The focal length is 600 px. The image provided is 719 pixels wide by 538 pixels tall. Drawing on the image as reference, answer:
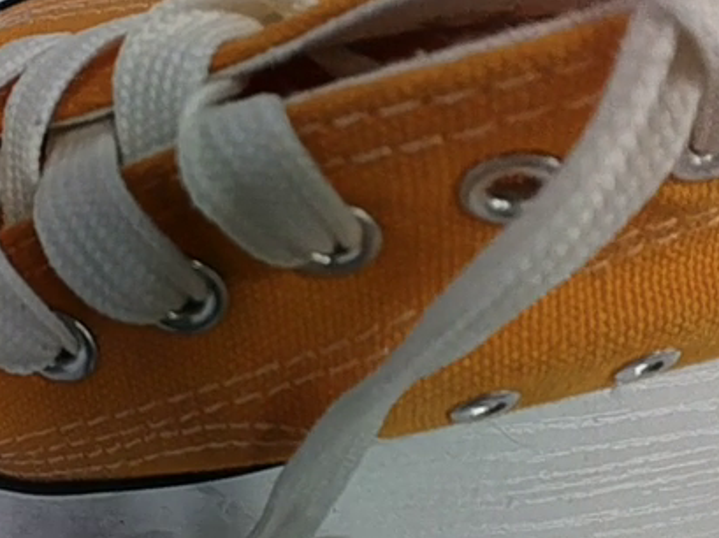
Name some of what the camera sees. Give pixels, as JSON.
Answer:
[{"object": "lace", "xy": [473, 303]}]

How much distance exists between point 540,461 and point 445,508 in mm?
19

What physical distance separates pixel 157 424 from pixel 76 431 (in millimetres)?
11

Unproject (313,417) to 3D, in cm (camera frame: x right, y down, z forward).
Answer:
(-0.5, 1.6, 6.4)

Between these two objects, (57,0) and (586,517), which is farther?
(586,517)

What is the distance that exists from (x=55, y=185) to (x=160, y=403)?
2.7 centimetres

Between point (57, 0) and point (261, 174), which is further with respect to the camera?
point (57, 0)

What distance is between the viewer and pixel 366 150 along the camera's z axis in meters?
0.045

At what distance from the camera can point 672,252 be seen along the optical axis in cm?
5.3

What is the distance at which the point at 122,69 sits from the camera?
0.171ft

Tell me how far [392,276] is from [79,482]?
5.4cm

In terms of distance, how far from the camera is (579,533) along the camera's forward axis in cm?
10.0

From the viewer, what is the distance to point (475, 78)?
3.8cm

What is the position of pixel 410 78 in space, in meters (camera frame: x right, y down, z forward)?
(0.004, -0.013, 0.040)

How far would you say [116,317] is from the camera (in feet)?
0.182

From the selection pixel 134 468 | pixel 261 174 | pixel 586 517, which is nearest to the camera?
pixel 261 174

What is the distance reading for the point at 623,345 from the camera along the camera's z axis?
0.190 feet

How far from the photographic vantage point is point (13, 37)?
0.224 feet
